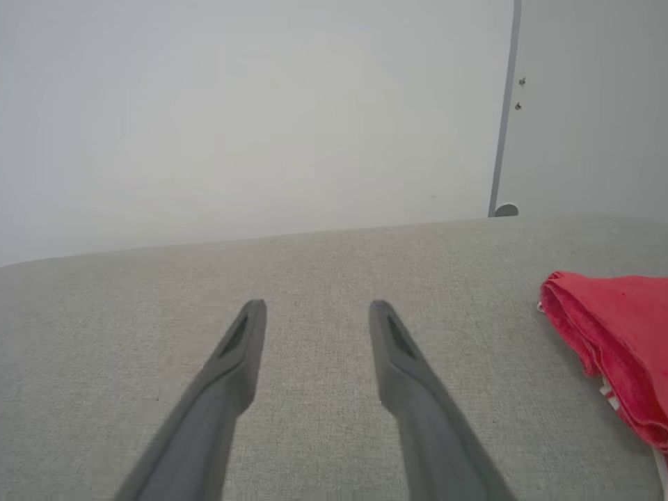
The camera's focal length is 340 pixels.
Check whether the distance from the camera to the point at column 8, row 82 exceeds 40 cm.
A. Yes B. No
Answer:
A. Yes
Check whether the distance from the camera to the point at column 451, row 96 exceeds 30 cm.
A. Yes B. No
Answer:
A. Yes
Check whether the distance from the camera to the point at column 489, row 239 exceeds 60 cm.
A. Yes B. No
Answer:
B. No
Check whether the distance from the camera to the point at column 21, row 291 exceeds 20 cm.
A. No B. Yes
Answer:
B. Yes
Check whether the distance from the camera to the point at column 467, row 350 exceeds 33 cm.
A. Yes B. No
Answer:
B. No
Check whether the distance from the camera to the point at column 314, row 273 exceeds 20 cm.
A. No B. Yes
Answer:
B. Yes
